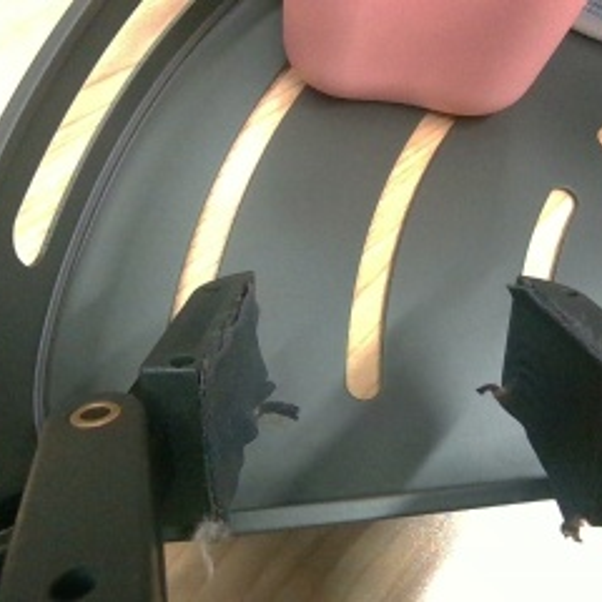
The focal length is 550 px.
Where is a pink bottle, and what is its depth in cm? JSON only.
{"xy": [442, 56], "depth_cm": 12.8}
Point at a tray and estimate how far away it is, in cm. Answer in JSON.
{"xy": [43, 329], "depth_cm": 11.6}
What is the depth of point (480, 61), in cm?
12.7
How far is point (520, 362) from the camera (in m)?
0.09
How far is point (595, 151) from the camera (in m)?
0.15
